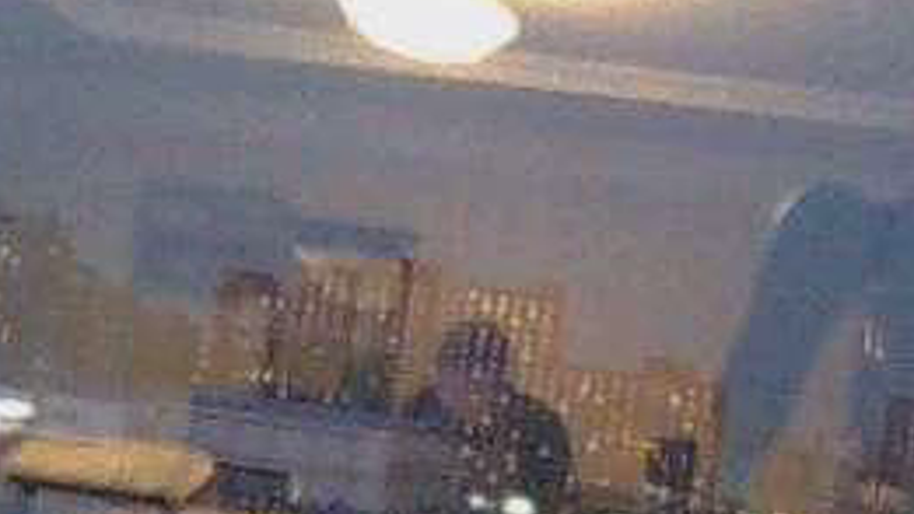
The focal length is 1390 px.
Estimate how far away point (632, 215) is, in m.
0.558
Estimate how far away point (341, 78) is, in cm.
57.0
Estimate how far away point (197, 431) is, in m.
0.571
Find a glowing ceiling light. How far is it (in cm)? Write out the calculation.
Pixel: (421, 19)
Opposite edges: (338, 2), (513, 37)
Size in the image = √((513 - 338)² + (37 - 2)²) = 178 px
Actual size ≈ 7.4 cm
Distance from the camera = focal length · actual size / size in the image = 1390 · 7.4 / 178 = 57.8 cm
